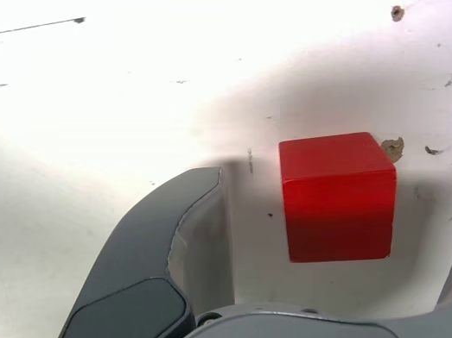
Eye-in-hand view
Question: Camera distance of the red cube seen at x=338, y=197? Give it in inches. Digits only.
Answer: 4.8

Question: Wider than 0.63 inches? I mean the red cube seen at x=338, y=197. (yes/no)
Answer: Yes.

